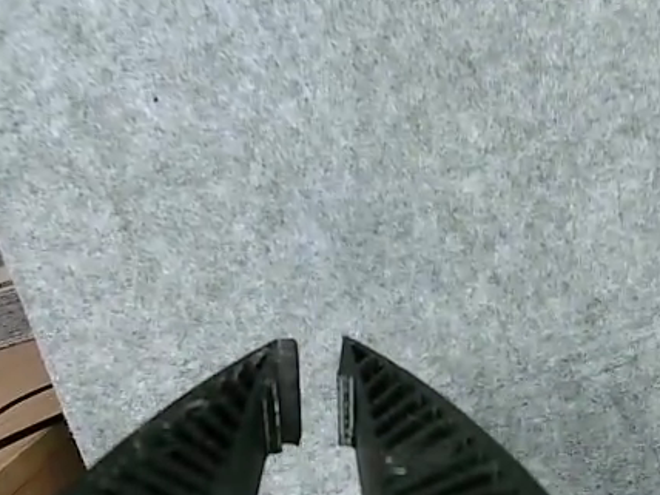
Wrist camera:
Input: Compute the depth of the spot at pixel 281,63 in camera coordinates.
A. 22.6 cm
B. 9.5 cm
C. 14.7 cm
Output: A
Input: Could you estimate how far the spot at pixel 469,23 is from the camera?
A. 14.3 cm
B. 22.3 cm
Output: B
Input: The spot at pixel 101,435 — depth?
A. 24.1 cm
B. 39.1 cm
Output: A
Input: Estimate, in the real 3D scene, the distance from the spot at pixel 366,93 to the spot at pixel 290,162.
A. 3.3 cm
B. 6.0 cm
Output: A
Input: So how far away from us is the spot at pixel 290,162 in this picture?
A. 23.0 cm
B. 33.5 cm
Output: A
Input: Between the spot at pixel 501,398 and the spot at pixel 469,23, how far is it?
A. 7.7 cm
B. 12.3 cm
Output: B
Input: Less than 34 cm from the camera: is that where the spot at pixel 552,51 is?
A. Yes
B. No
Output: A
